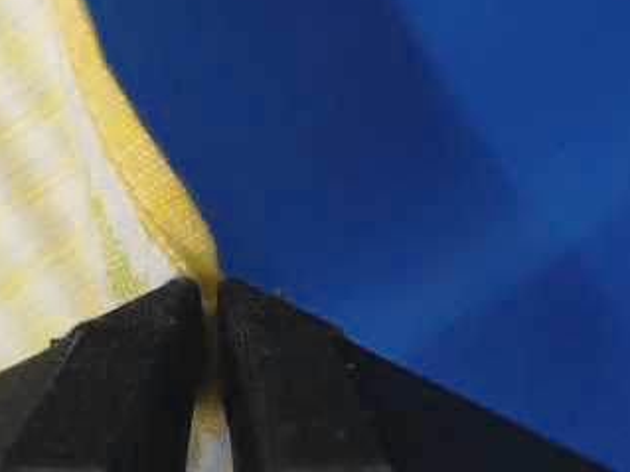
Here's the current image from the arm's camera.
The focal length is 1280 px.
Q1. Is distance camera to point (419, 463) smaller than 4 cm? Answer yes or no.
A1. no

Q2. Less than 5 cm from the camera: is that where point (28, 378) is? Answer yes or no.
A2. no

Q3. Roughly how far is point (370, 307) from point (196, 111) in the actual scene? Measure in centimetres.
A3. around 5.2 cm

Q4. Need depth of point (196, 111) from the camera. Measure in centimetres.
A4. around 25.0 cm

